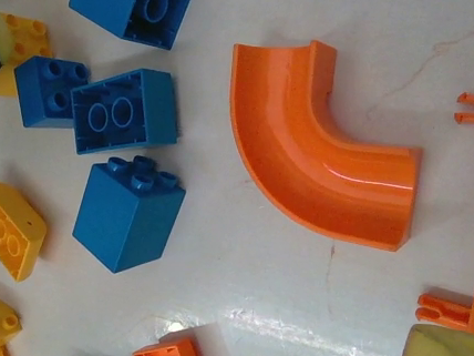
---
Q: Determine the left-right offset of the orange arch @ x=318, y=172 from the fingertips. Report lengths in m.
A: Just about 0.045 meters right.
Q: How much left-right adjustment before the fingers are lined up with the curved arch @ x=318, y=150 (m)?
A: Roughly 0.044 meters right for the curved arch @ x=318, y=150.
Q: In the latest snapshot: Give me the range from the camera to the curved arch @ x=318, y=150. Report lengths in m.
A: I'd say 0.148 meters.
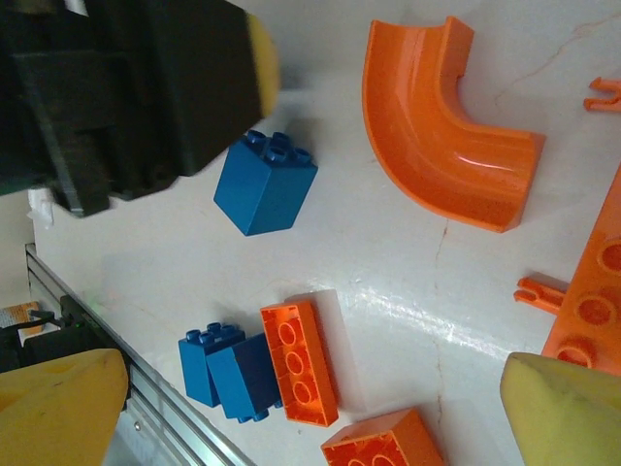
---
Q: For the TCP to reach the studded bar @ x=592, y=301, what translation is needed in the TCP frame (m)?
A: 0.077 meters right, 0.008 meters up and 0.017 meters forward.
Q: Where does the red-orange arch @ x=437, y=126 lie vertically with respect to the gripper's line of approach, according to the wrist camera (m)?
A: Shift 0.046 meters up to line up.
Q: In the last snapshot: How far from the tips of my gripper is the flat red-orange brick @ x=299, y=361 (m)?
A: That's about 0.119 meters.
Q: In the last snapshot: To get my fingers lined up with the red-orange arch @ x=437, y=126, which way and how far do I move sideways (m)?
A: 0.043 meters right.
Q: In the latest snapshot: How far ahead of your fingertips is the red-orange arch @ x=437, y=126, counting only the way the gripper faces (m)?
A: Roughly 0.067 meters.
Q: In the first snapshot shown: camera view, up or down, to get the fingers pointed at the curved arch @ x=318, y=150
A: Up.
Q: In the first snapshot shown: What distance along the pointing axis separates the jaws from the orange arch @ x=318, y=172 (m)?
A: 0.068 meters more.
